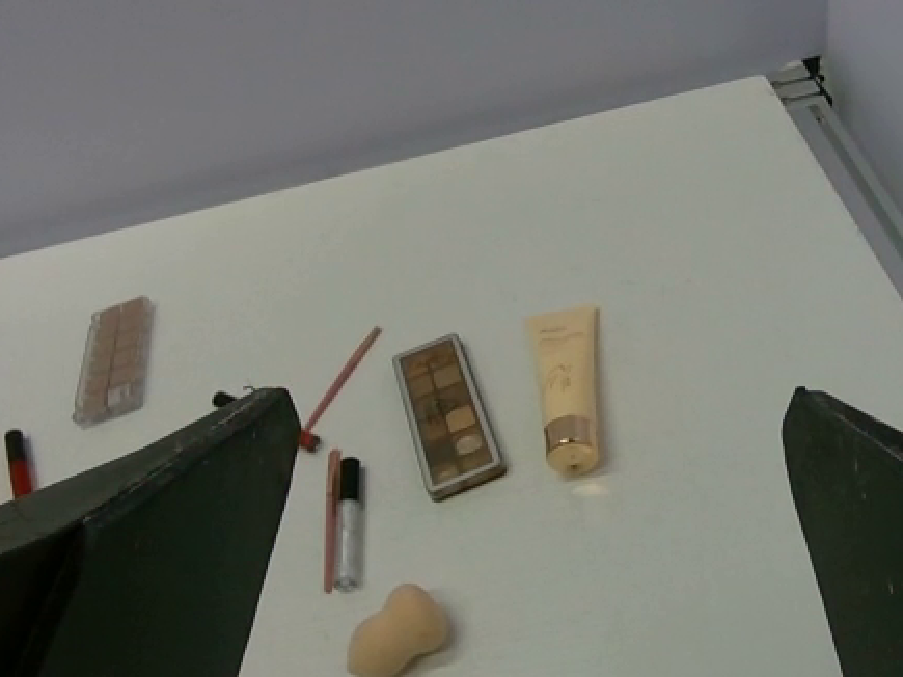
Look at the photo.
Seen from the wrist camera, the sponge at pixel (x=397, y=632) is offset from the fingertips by 7.3 centimeters to the left.
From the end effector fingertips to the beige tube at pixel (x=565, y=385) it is 38.3 centimeters.
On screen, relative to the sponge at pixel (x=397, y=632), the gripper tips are higher.
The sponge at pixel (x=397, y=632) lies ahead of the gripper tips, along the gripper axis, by 6.5 centimeters.
